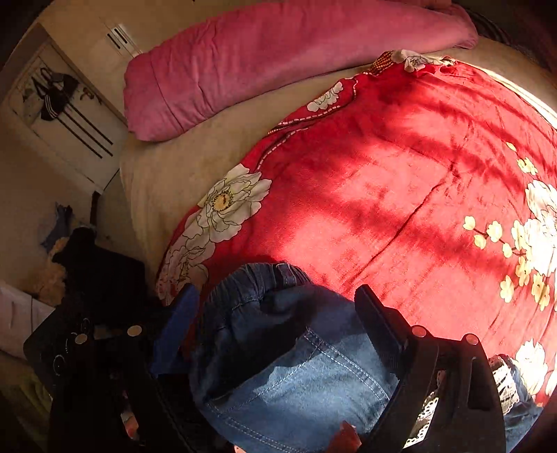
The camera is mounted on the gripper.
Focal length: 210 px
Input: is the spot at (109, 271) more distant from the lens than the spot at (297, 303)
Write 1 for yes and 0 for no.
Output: 1
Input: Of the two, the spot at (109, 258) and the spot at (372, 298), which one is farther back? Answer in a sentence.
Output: I think the spot at (109, 258).
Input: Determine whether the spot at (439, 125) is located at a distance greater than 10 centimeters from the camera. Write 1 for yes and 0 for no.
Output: 1
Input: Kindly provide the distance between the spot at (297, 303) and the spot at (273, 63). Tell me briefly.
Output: About 42.8 centimeters, straight-line.
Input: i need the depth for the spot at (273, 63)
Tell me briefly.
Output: Approximately 33.1 centimeters.
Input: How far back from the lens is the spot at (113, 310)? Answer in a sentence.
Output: It's 70.4 centimeters away.
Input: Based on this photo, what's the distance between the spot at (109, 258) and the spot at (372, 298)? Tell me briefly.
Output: Best guess: 110.8 centimeters.
